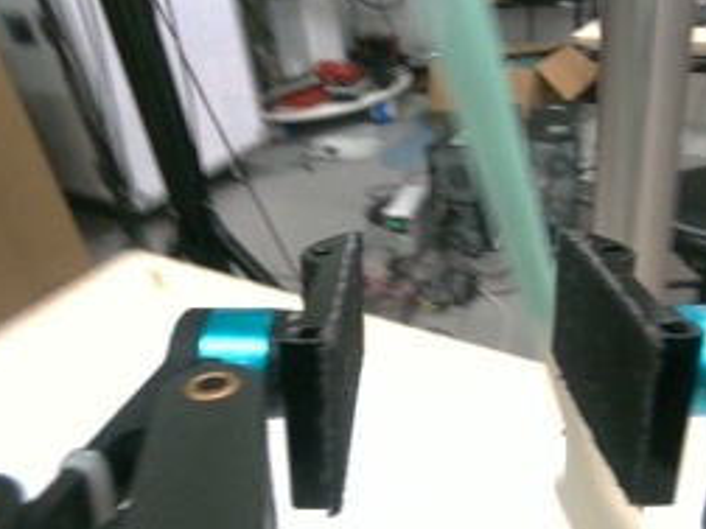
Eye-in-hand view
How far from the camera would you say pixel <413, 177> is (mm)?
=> Around 2495mm.
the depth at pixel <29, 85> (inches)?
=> Around 89.0in.
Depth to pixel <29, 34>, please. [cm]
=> Around 211.2cm.
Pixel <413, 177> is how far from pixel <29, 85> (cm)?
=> Around 145.7cm.
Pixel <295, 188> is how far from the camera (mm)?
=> Around 2596mm.
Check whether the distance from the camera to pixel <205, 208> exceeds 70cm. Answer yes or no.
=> Yes.
